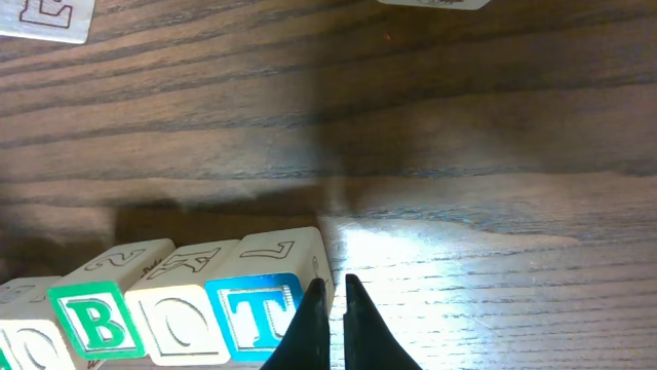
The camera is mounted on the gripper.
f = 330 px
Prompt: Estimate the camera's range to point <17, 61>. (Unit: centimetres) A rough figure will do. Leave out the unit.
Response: 12

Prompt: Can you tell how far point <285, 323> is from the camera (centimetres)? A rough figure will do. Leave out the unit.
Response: 10

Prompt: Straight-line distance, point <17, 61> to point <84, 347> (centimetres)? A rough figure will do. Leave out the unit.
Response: 11

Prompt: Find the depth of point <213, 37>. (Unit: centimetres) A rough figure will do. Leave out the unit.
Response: 11

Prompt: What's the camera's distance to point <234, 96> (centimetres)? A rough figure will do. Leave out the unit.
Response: 11

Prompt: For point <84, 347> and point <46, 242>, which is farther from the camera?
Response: point <46, 242>

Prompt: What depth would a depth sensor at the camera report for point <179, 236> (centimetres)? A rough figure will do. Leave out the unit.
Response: 13

